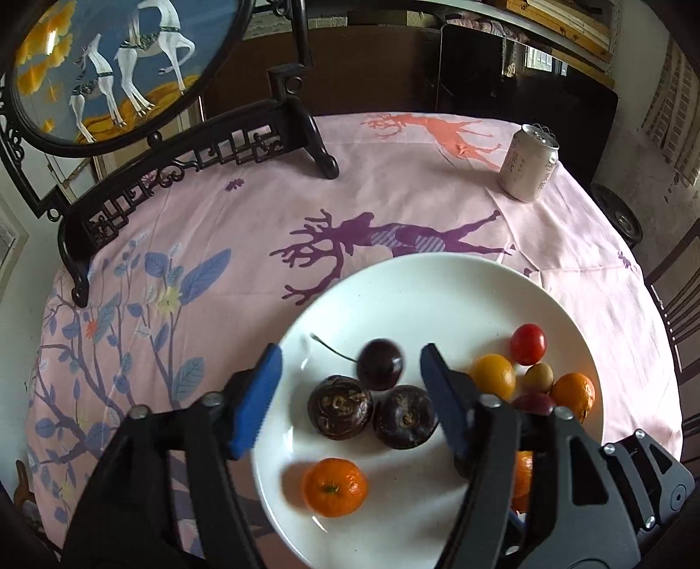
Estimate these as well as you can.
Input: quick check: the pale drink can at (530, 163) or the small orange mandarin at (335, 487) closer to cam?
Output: the small orange mandarin
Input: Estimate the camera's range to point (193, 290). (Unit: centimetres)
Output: 21.8 centimetres
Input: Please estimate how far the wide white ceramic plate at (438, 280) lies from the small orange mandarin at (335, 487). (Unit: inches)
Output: 6.2 inches
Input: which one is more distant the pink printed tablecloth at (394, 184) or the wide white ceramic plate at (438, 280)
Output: the pink printed tablecloth
